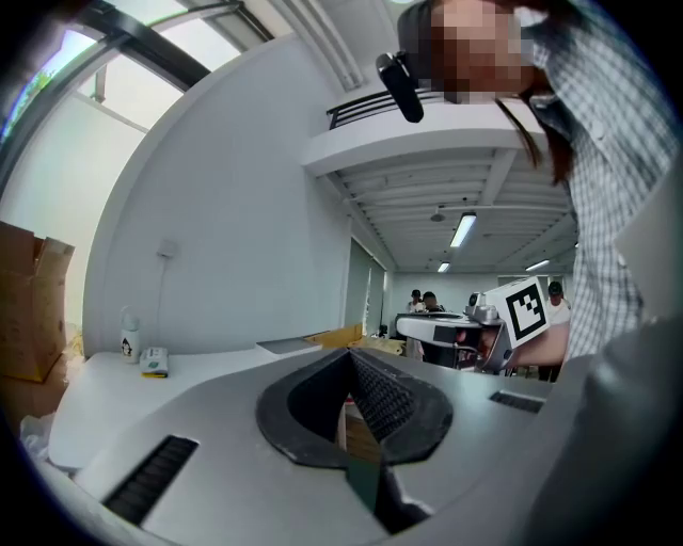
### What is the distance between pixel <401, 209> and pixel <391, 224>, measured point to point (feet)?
1.7

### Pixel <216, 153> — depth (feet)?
2.2

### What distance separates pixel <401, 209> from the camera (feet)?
7.9

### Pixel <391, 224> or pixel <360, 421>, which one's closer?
pixel <360, 421>

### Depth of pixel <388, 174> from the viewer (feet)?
5.7

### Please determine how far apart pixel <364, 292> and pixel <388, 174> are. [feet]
8.5

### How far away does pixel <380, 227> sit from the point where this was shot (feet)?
10.1

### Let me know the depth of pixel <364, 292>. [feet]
12.2

